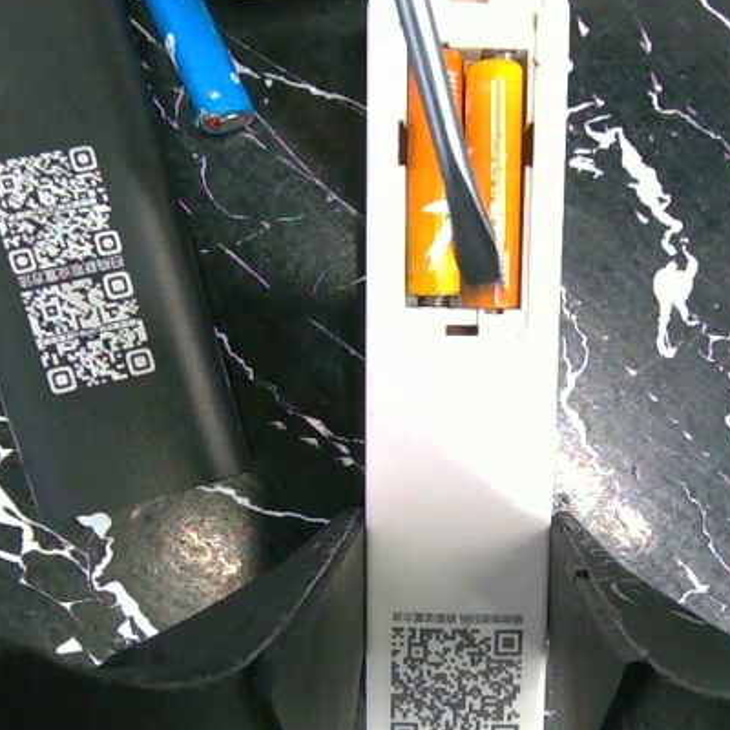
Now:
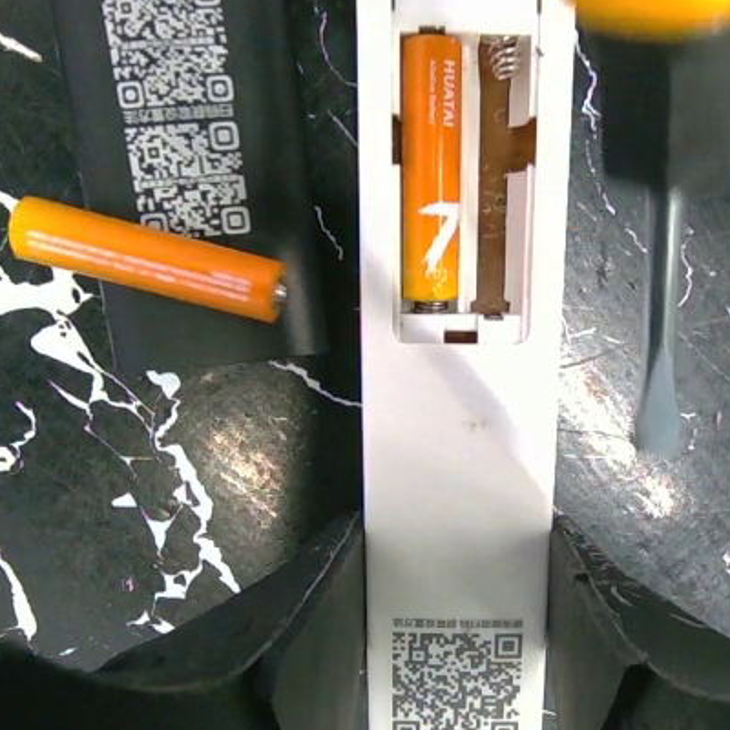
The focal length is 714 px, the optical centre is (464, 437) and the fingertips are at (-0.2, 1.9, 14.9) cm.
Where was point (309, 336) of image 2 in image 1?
[232, 458]
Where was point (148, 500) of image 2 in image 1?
[93, 642]
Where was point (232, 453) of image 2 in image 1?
[172, 582]
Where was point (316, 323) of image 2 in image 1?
[237, 446]
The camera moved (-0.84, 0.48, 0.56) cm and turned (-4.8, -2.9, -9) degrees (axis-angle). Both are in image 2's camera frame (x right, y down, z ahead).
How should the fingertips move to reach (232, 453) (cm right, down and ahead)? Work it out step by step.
Match in image 1: (172, 582)
Lens distortion: small
Without the rotation = (172, 582) rotated by (4.8, 2.9, 9) degrees = (202, 476)
Parallax in x = 202 − 232 = -30 px
Pixels from centre = 202 − 464 = -262 px
Depth = (focal length × move right − pixels from centre × move ahead) ÷ parallax = (714 × (-0.84) − (-262) × 0.56) ÷ (-30) = (-599.76 − (-146.72)) ÷ (-30) = -453.04 ÷ (-30) = 15.1 cm
Right of the camera = (x − centre x) × depth ÷ focal length = (232 − 464) × 15.1 ÷ 714 = -4.9 cm
Down from the camera = (y − centre y) × depth ÷ focal length = (453 − 437) × 15.1 ÷ 714 = 0.3 cm
From the fingertips = (right, down, depth) − fingertips = (-4.9, 0.3, 15.1) − (-0.2, 1.9, 14.9) = (-4.7, -1.6, 0.2) cm
Would the fingertips close on that exact spot? maybe
